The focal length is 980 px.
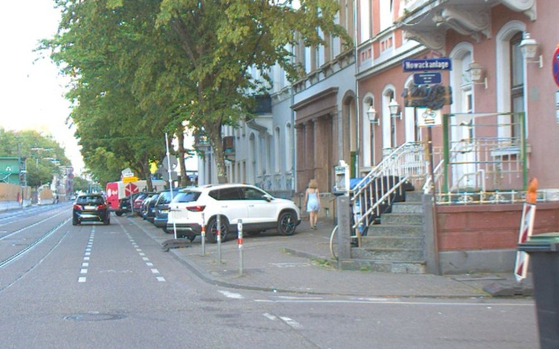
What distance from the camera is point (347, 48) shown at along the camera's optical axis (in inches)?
1379

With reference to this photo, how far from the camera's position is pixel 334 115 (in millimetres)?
35797

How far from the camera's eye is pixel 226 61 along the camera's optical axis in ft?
96.5

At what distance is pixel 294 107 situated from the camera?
42385 mm

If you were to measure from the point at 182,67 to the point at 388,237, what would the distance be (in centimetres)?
1446

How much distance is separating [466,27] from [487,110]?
1649 millimetres

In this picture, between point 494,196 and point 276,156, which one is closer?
point 494,196

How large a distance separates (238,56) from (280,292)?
14411 millimetres

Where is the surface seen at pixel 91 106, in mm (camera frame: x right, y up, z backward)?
(-11116, 3869, -57524)

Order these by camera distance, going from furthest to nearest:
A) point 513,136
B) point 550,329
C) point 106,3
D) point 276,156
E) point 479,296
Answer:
point 276,156
point 106,3
point 513,136
point 479,296
point 550,329

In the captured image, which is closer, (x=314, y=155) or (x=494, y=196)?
(x=494, y=196)

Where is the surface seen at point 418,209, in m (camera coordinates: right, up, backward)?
(2.52, -0.61, -18.21)

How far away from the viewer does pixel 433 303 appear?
520 inches

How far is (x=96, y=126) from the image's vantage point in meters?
67.9

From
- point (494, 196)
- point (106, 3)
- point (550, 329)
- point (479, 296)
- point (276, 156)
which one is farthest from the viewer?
point (276, 156)

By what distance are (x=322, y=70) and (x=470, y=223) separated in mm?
21504

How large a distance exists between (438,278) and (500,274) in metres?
1.17

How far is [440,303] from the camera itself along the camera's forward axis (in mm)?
13176

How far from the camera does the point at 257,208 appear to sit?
29.1 metres

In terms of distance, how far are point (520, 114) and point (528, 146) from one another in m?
1.41

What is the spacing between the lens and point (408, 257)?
670 inches

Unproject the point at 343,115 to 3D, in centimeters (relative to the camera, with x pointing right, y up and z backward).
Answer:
(222, 198, -3495)

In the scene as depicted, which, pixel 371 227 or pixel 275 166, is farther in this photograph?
pixel 275 166
